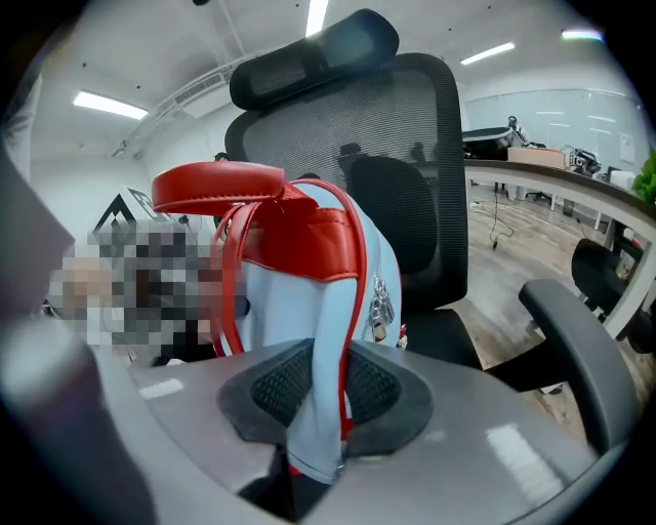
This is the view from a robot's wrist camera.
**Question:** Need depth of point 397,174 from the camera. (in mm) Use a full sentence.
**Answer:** The distance from the camera to point 397,174 is 236 millimetres.

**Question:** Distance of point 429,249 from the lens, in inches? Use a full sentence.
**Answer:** The range from the camera to point 429,249 is 10.5 inches.

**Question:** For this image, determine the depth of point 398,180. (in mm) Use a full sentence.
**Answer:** The range from the camera to point 398,180 is 238 millimetres.

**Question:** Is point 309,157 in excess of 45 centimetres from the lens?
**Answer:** No

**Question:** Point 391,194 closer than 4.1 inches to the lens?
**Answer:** No

